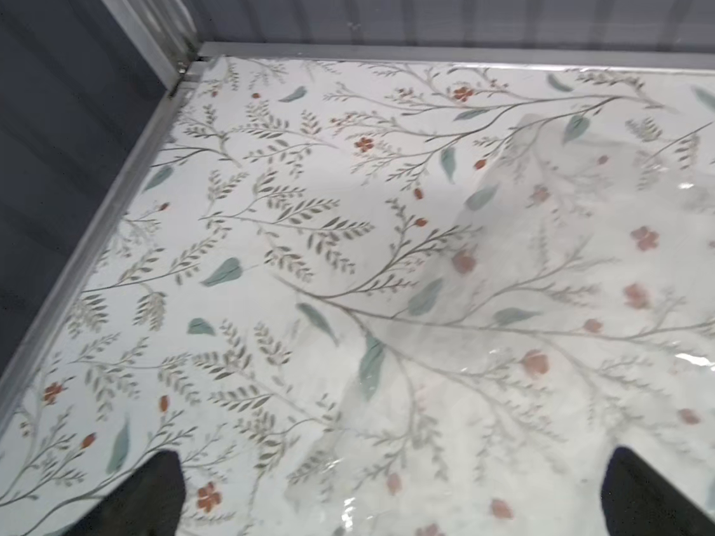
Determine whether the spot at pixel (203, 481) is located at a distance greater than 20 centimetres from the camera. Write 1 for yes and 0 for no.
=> 1
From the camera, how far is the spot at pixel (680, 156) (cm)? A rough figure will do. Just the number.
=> 28
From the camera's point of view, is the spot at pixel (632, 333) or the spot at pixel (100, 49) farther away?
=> spot at pixel (100, 49)
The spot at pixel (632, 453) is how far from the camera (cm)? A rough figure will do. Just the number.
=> 9
